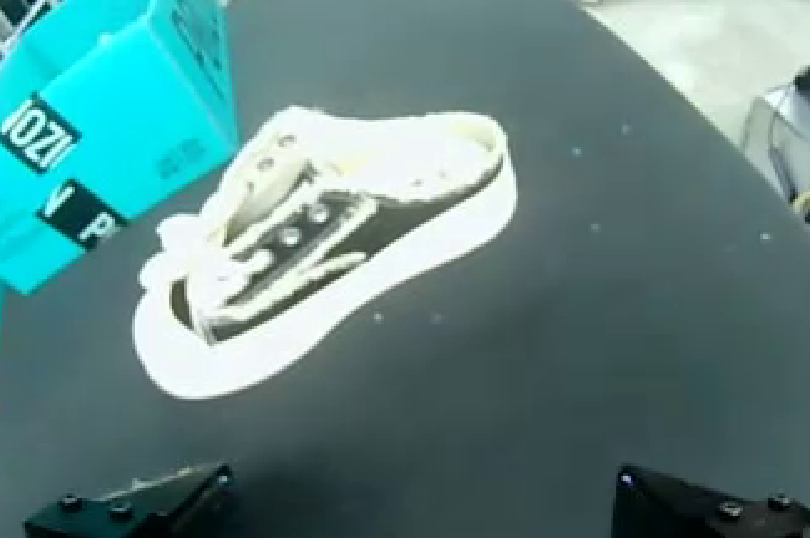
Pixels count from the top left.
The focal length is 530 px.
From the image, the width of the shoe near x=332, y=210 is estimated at 117 millimetres.
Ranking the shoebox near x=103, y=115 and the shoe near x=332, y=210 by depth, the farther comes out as the shoebox.
